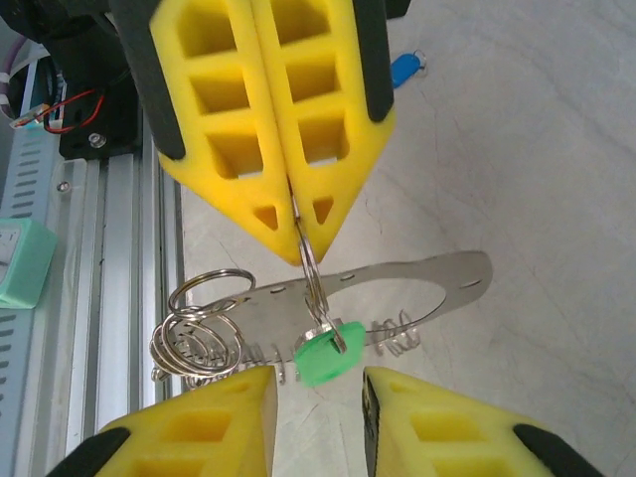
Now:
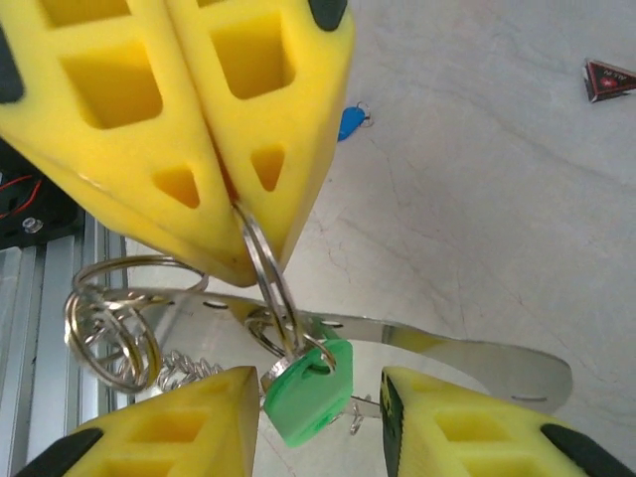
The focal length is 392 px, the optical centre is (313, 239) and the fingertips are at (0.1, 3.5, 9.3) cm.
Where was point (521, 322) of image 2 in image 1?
[530, 291]
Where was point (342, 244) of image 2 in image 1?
[379, 196]
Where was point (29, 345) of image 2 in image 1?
[97, 249]
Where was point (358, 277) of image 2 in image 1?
[389, 230]
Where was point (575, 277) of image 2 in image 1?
[591, 259]
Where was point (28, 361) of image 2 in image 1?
[96, 262]
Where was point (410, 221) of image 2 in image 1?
[447, 182]
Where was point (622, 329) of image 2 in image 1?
[620, 311]
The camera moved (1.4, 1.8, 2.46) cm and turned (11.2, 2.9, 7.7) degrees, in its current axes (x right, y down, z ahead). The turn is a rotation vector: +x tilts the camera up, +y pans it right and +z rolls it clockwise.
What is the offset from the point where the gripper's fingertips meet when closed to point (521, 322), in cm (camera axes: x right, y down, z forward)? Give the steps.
Same point in image 1: (530, 291)
Lens distortion: small
Without the rotation = (530, 291) rotated by (-11.2, -2.9, -7.7) degrees = (523, 340)
Shift in y = 340 - 322 = 18 px
Pixels from centre = 340 - 239 = 101 px
Depth = (focal length * move down - pixels from centre * move ahead) / shift = (392 * 1.8 - 101 * 2.46) / 18 = (705.6 - 248.46) / 18 = 457.14 / 18 = 25.4 cm
Right of the camera = (x - centre x) * depth / focal length = (521 - 313) * 25.4 / 392 = 13.5 cm
Down from the camera = (y - centre y) * depth / focal length = (322 - 239) * 25.4 / 392 = 5.4 cm
From the fingertips = (right, down, depth) - fingertips = (13.5, 5.4, 25.4) - (0.1, 3.5, 9.3) = (13.4, 1.9, 16.1) cm
Between the fingers? no
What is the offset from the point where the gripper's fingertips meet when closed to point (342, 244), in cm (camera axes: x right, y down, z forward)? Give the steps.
Same point in image 1: (379, 196)
Lens distortion: small
Without the rotation = (379, 196) rotated by (-11.2, -2.9, -7.7) degrees = (357, 266)
Shift in y = 266 - 244 = 22 px
Pixels from centre = 266 - 239 = 27 px
Depth = (focal length * move down - pixels from centre * move ahead) / shift = (392 * 1.8 - 27 * 2.46) / 22 = (705.6 - 66.42) / 22 = 639.18 / 22 = 29.1 cm
Right of the camera = (x - centre x) * depth / focal length = (342 - 313) * 29.1 / 392 = 2.2 cm
Down from the camera = (y - centre y) * depth / focal length = (244 - 239) * 29.1 / 392 = 0.4 cm
From the fingertips = (right, down, depth) - fingertips = (2.2, 0.4, 29.1) - (0.1, 3.5, 9.3) = (2.1, -3.1, 19.8) cm
Between the fingers? no
